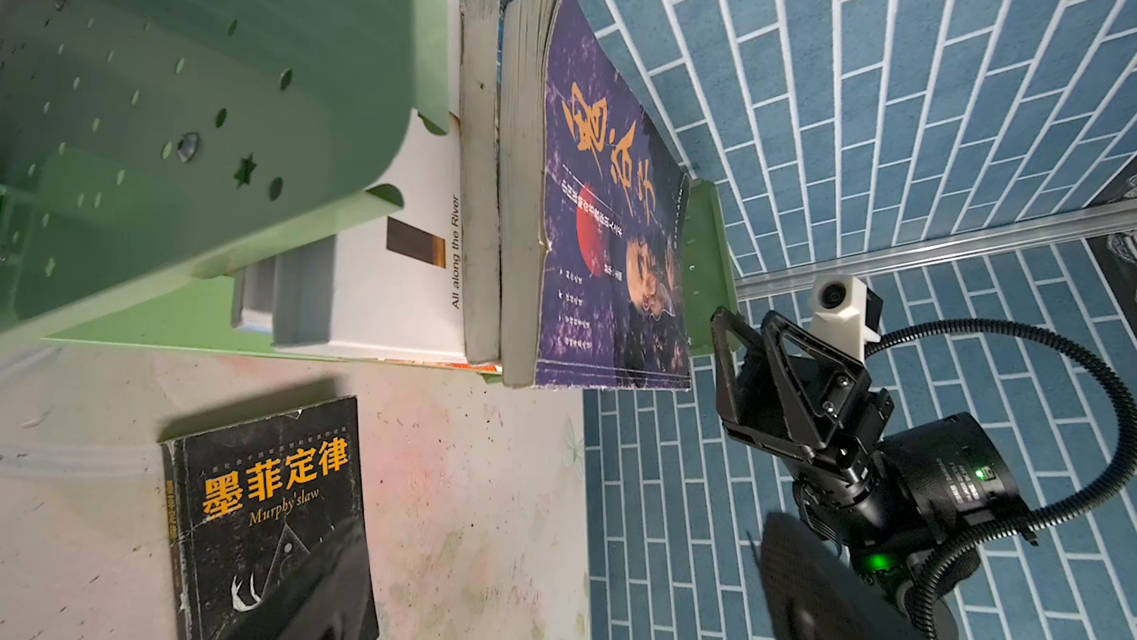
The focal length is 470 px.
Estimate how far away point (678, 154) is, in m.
0.579
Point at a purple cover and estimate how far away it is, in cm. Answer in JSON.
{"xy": [616, 185], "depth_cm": 24.3}
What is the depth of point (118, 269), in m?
0.154
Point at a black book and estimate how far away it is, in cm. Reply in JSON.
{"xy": [264, 480], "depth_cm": 38.3}
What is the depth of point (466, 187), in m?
0.186
